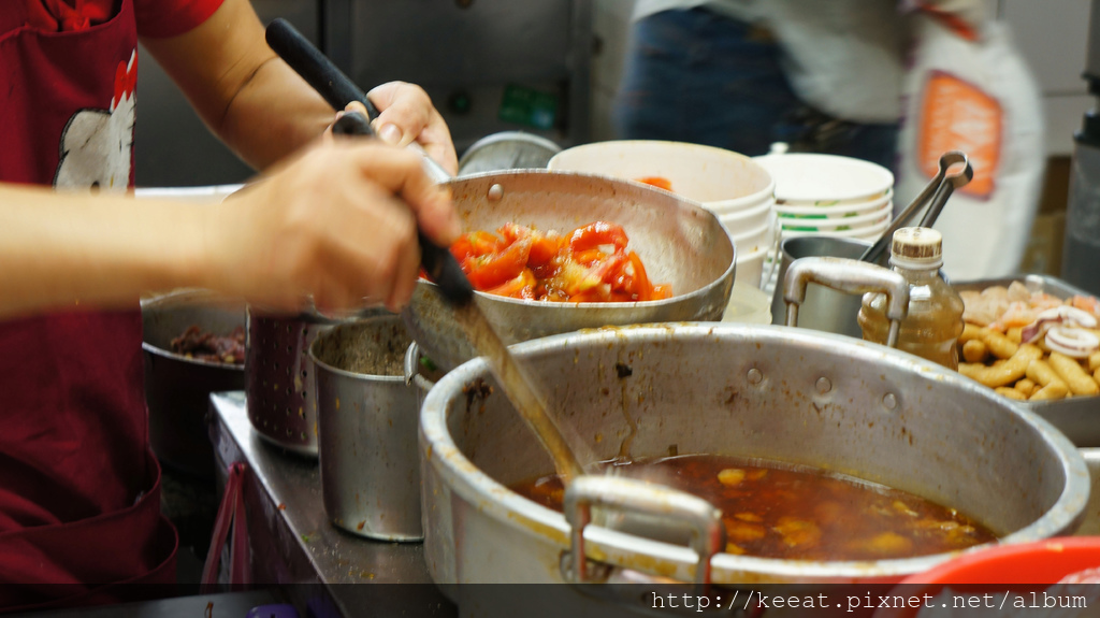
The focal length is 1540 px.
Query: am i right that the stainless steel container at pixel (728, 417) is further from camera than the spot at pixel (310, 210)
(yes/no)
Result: Yes.
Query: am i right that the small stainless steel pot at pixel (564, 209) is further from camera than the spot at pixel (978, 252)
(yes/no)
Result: No.
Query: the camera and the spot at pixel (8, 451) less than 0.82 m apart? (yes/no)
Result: No.
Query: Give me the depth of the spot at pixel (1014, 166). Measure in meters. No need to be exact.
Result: Approximately 1.62 m.
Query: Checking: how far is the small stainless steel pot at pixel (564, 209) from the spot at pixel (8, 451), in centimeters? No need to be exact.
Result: Approximately 45 cm.
